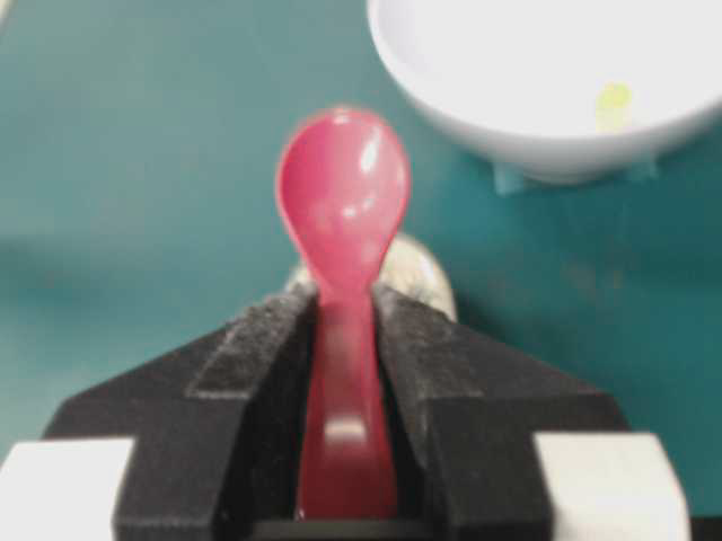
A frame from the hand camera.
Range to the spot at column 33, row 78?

Around 443 millimeters

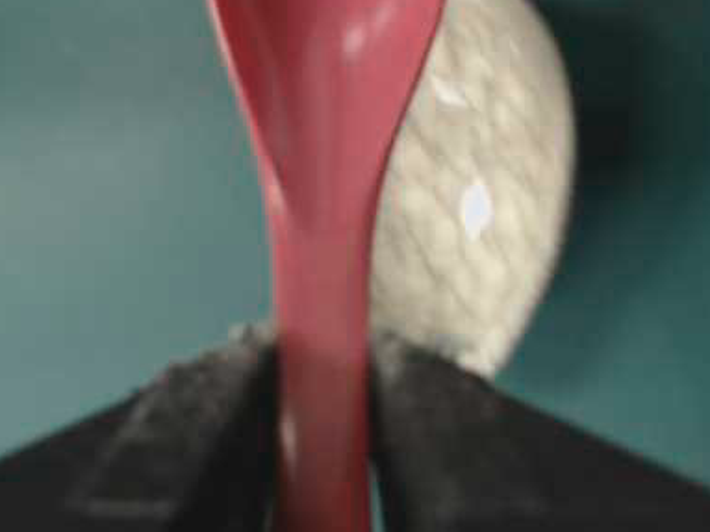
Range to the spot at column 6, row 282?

Around 308 millimeters

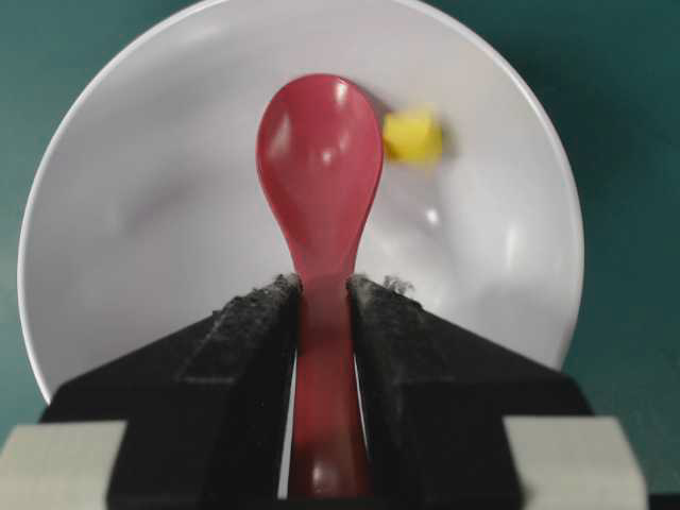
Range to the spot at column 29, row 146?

Around 274 millimeters

